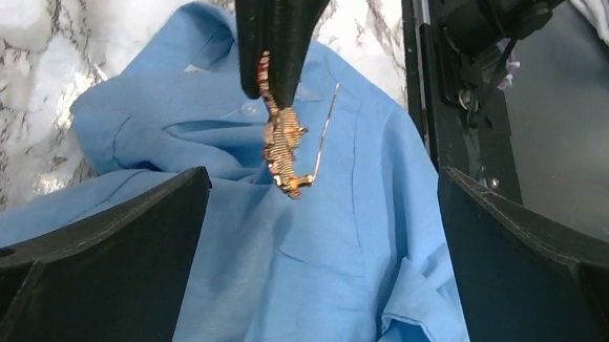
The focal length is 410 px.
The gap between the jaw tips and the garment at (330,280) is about 16 centimetres.
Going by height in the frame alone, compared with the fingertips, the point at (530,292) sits lower.
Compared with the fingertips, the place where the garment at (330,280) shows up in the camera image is lower.
